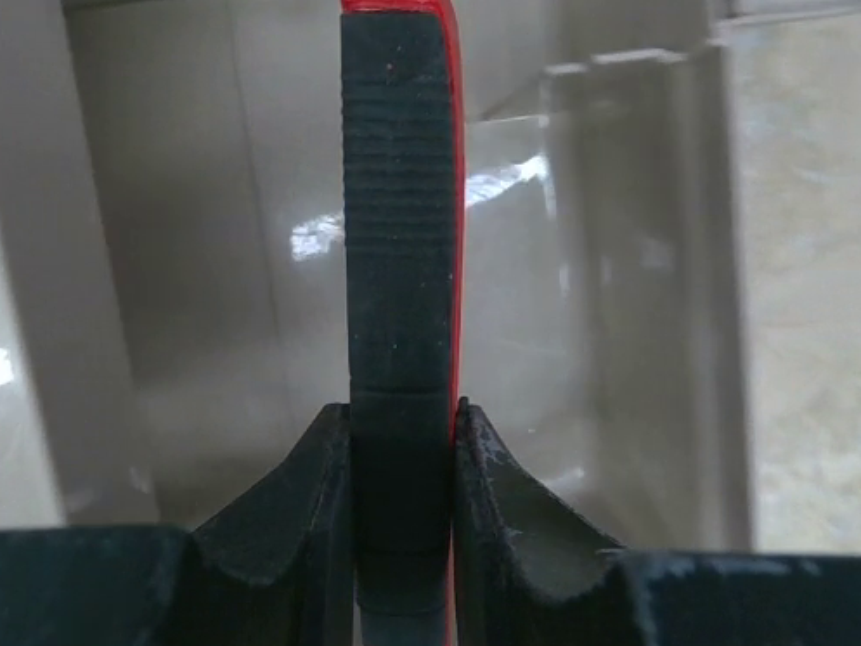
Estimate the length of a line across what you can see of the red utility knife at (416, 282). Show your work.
Physical size: about 1.6 cm
Endpoints: (348, 284), (459, 281)
Apparent size = sqrt((459 - 348)^2 + (284 - 281)^2) = 111 px
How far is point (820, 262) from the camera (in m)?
0.29
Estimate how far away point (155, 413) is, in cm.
28.3
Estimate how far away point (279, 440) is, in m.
0.29
